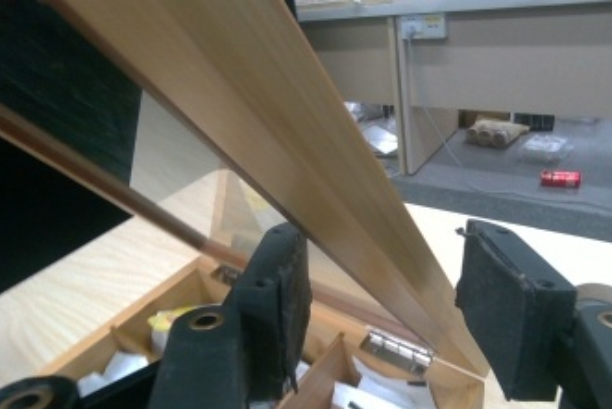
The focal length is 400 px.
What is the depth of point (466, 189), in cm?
163.9
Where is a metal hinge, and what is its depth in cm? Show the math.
Position in the image: (391, 348)
Endpoints: (365, 339), (430, 365)
Size in pixels = √((430 − 365)² + (365 − 339)²) = 70 px
Real size ≈ 3.9 cm
Depth = focal length × real size / size in pixels = 400 × 3.9 / 70 = 22.3 cm
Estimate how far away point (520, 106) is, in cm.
144.0
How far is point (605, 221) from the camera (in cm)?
136.3
